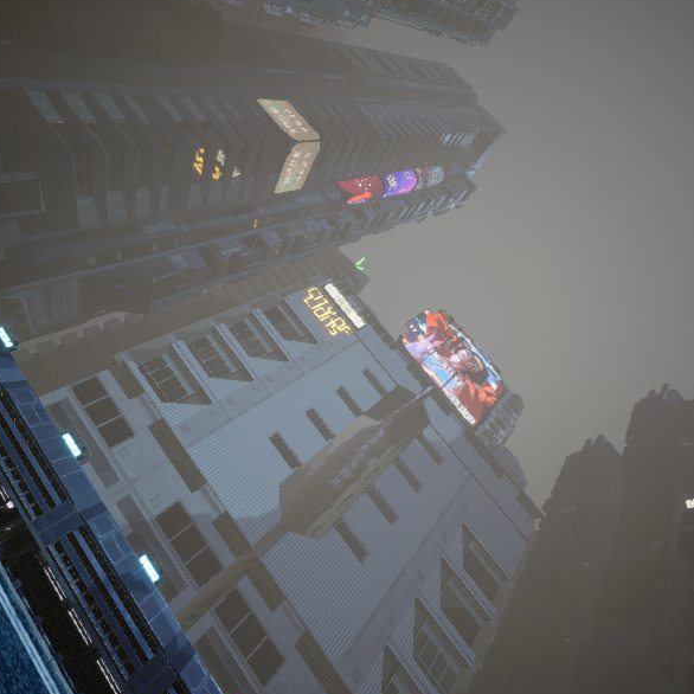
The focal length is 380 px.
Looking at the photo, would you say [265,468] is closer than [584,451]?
Yes

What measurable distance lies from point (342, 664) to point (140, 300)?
44.1 metres

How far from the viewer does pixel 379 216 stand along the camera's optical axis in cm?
7276

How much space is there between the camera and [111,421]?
3854 cm

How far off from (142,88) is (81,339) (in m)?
35.8

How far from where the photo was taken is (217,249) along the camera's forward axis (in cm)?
4980

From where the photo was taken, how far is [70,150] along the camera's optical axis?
109ft

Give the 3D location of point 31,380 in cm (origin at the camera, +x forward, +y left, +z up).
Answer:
(4940, 4157, -441)

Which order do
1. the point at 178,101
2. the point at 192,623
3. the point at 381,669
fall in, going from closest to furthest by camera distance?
the point at 192,623
the point at 381,669
the point at 178,101

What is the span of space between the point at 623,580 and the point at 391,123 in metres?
76.2

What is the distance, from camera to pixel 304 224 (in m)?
61.1

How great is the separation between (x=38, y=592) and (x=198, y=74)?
51008 mm

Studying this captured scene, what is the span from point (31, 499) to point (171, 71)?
151 feet

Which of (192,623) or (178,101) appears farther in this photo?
(178,101)

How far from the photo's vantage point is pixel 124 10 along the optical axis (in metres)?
36.4

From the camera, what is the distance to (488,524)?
53.2 m

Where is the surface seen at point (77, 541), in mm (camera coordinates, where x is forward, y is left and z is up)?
(13211, 9423, -6797)

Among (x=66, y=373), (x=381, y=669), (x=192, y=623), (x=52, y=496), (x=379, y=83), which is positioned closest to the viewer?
(x=52, y=496)

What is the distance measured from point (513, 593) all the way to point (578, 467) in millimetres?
27939

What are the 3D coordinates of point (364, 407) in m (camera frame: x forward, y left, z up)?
(53.75, -2.39, -8.58)

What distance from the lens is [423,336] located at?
2652 inches

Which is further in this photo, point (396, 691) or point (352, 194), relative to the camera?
point (352, 194)

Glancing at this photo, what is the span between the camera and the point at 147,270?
1710 inches
